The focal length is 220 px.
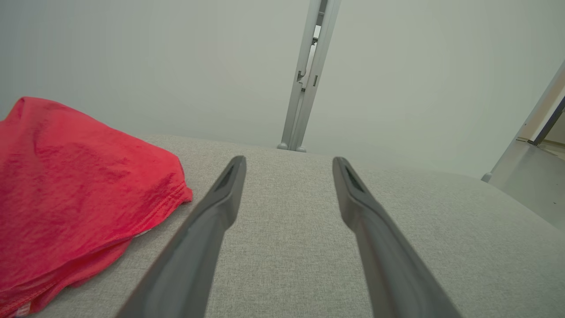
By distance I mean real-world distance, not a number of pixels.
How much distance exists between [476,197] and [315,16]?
0.62m

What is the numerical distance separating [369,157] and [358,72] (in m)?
0.34

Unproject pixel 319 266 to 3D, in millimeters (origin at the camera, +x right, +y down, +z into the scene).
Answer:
(41, 126, 234)

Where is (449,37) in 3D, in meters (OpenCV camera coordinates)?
(0.539, -0.366, 0.673)

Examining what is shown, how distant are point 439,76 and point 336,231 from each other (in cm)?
74.7

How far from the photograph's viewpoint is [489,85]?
0.76m

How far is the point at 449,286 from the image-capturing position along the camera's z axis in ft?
0.79

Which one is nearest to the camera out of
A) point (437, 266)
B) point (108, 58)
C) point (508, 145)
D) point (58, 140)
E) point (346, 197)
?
point (346, 197)

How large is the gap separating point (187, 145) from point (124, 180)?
192 mm

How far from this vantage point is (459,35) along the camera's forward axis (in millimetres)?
672

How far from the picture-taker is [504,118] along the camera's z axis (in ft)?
2.75

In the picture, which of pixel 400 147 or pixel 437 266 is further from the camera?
pixel 400 147

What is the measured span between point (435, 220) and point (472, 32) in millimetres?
701

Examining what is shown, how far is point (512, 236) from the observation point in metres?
0.35

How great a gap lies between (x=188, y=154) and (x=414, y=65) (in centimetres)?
74.6

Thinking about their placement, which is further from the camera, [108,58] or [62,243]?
[108,58]

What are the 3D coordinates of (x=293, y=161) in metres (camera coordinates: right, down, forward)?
(0.023, 0.022, 0.435)

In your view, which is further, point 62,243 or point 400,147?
point 400,147

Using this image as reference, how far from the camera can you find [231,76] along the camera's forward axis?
2.221 ft

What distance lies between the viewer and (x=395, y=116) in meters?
0.79

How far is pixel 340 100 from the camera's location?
2.421 ft

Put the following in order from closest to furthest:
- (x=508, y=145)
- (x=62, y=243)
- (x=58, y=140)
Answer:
(x=62, y=243) < (x=58, y=140) < (x=508, y=145)

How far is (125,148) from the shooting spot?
0.798ft
